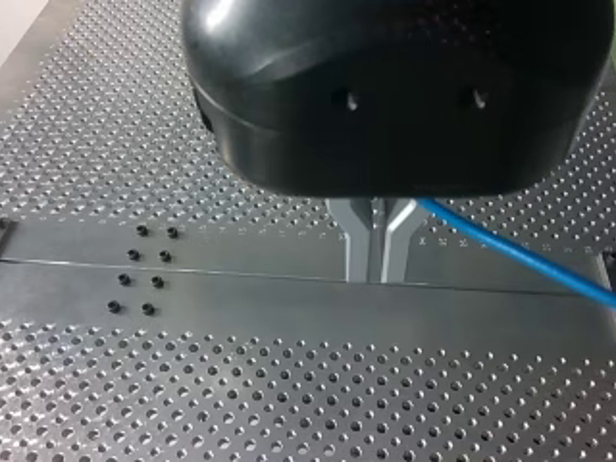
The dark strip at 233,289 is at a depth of 0.54 m.
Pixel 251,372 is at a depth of 0.48 m.
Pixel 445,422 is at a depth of 0.45 m.
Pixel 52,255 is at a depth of 0.57 m.
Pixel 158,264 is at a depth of 0.56 m.
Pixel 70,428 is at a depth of 0.45 m.
